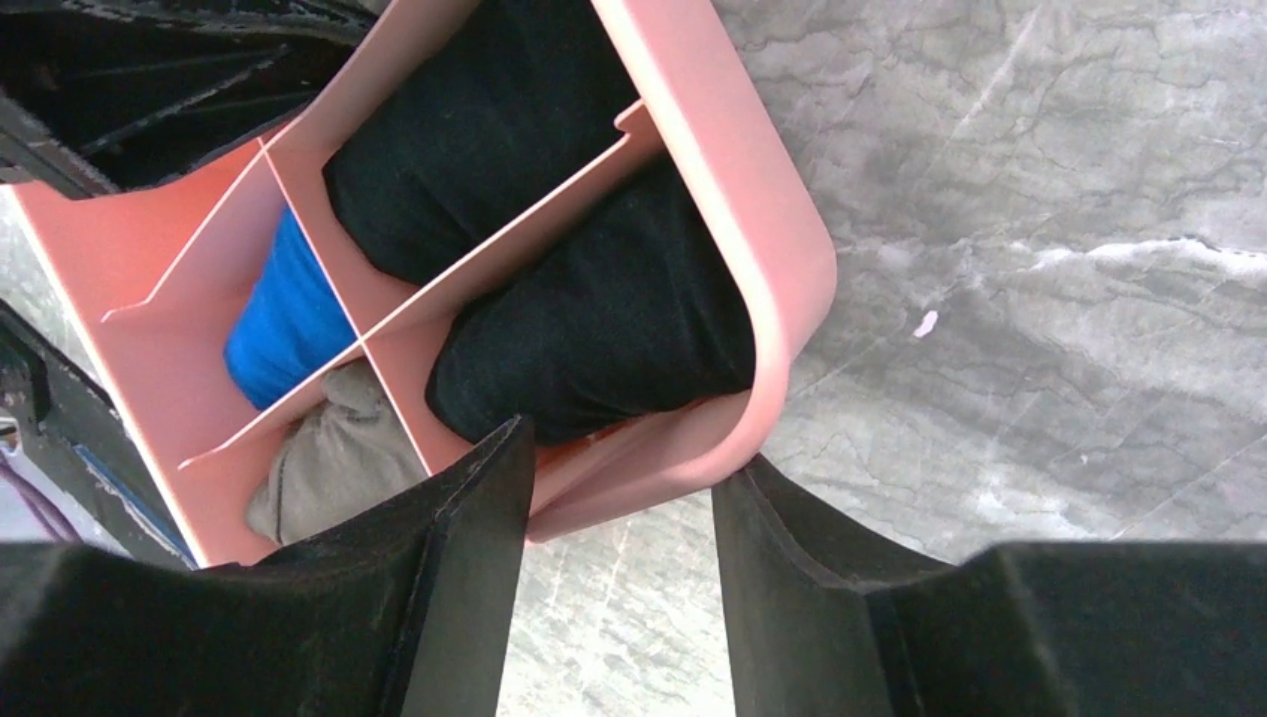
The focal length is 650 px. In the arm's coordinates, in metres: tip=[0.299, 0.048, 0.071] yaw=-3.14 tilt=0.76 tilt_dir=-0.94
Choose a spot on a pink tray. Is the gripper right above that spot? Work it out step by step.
Pink tray: pixel (156, 253)
Spot straight below the gripper: (644, 421)
Offset right in the picture: about -0.214 m
Offset up in the picture: about 0.029 m
Picture right, in the arm's axes = (cos(yaw), sin(yaw)) = (cos(-3.14), sin(-3.14)) = (-1.000, -0.002)
Picture up, in the arm's axes = (-sin(yaw), cos(yaw)) = (0.002, -1.000)
Move = offset right * picture right + offset up * picture up = -0.214 * (-1.000, -0.002) + 0.029 * (0.002, -1.000) = (0.214, -0.029) m
Target = tip + move = (0.299, 0.048) + (0.214, -0.029) = (0.513, 0.019) m
Length of the move = sqrt(0.214^2 + (-0.029)^2) = 0.216 m
Lined up (within 0.02 m)? 0.216 >= 0.02, so no
